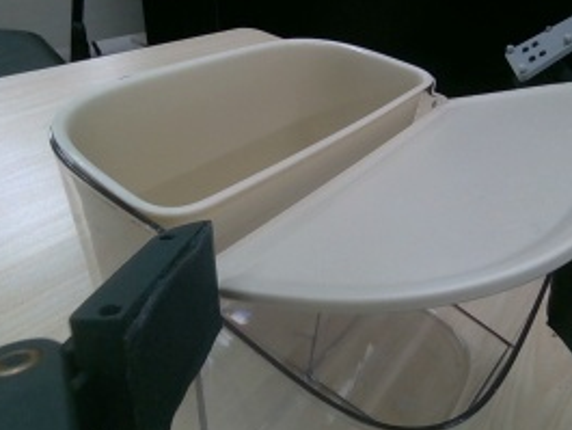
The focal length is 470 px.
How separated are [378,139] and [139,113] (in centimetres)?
9.1

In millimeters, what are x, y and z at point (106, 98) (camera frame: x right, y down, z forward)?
(-61, -40, 169)

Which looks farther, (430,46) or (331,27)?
(331,27)

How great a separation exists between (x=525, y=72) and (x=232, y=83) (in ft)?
0.644

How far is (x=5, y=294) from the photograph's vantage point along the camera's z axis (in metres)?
0.272

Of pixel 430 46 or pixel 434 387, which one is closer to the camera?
pixel 434 387

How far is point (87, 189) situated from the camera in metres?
0.131

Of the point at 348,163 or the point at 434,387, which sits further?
the point at 434,387

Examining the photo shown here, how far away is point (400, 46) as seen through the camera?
110.1cm

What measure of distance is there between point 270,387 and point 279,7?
1250 millimetres

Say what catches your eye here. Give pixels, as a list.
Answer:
- lid [454,204]

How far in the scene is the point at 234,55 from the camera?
210 millimetres

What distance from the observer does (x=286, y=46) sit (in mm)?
228

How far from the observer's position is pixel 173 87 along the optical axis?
191 millimetres

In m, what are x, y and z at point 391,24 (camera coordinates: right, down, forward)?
(0.252, -0.451, 1.092)

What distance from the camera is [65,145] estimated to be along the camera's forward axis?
0.460ft

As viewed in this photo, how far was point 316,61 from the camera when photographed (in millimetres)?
236

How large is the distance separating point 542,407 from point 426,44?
38.55 inches
